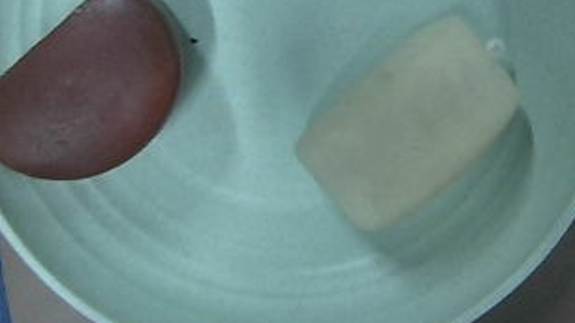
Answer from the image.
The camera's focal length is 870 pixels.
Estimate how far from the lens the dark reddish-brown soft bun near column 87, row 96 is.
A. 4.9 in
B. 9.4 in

B

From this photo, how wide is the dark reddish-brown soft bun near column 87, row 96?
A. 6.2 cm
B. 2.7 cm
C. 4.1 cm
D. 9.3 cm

C

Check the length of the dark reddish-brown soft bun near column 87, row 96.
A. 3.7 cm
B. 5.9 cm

B

